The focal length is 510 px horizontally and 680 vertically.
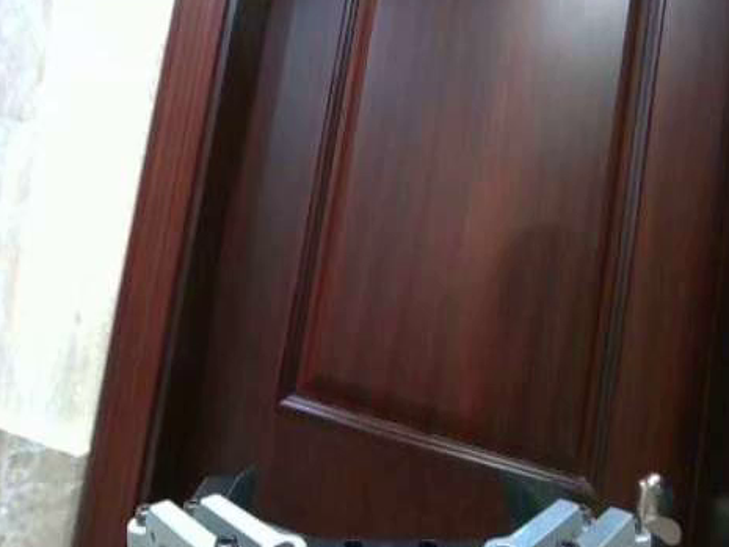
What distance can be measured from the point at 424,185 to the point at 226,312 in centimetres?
31.2

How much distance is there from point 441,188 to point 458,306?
128mm

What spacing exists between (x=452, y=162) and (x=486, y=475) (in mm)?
329

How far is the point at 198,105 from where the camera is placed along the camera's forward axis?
25.38 inches

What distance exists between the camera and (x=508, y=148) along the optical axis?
73.3 cm

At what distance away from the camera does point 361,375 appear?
0.70 meters

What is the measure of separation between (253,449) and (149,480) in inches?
5.63

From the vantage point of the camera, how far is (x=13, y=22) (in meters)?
0.70

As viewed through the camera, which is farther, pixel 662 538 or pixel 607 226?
pixel 607 226

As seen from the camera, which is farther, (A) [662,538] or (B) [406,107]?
(B) [406,107]

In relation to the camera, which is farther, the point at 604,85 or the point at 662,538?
the point at 604,85

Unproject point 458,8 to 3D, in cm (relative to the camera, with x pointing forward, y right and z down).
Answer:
(76.4, 13.8, -29.0)

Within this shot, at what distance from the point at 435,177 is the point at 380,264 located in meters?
0.12

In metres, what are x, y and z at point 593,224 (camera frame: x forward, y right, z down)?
(0.712, 0.316, -0.050)

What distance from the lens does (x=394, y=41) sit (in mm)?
763

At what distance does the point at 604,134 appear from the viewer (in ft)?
2.38

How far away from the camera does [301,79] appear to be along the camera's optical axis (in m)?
0.76

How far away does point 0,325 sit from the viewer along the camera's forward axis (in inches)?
25.12

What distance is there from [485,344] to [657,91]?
0.36 metres

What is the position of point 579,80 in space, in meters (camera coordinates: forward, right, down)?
(0.739, 0.305, -0.204)

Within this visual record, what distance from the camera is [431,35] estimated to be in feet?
2.50
